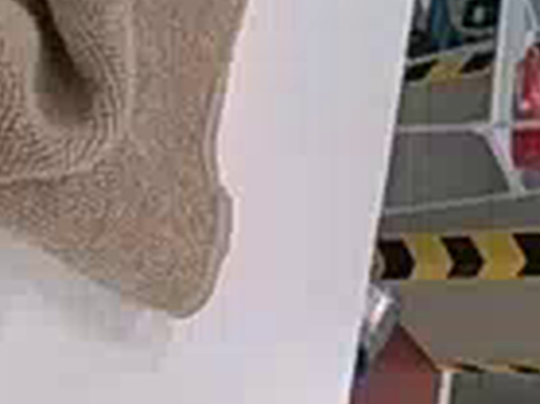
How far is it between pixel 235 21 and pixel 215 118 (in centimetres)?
4.5

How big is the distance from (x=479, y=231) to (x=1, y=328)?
210.3 centimetres

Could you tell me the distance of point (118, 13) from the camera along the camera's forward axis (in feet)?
0.740

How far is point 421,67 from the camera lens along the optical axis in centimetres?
263.5

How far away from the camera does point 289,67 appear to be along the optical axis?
1.360 feet

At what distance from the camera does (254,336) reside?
36.5cm

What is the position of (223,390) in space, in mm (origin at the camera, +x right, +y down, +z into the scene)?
(-19, 77, 341)

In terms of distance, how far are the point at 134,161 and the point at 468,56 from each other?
2.424 m

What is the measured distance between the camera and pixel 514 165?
6.930 ft

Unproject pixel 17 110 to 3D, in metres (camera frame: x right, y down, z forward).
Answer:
(-0.056, -0.020, 0.185)

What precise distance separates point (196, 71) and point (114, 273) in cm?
9.1

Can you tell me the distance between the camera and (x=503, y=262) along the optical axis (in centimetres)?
222.1

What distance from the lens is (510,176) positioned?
214.1cm

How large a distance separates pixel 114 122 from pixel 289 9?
0.224 metres

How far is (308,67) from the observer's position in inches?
16.98

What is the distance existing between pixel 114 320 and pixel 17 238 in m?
0.054

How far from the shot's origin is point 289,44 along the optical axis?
0.417m

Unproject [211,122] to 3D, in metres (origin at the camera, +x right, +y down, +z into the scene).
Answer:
(-0.023, -0.030, 0.325)
